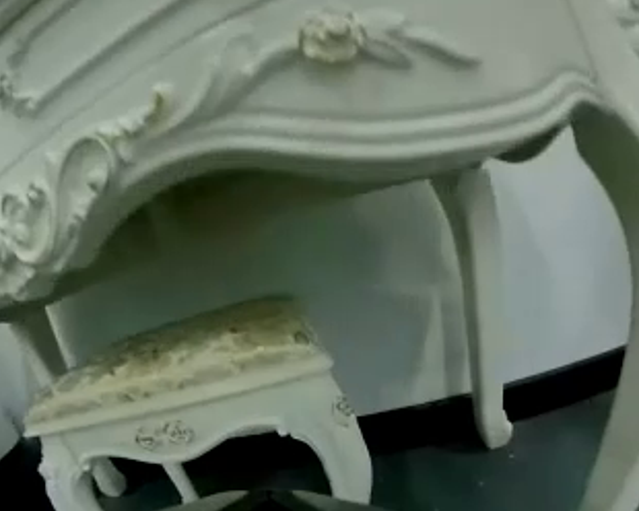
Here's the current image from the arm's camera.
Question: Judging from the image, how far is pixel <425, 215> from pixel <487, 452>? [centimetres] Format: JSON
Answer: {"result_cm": 48.1}

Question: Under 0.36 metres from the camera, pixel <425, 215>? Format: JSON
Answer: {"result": false}

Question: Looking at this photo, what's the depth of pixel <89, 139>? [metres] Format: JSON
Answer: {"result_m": 0.151}

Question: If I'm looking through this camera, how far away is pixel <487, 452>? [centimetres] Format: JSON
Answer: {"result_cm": 52.1}

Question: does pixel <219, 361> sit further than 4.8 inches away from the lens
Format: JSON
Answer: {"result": true}

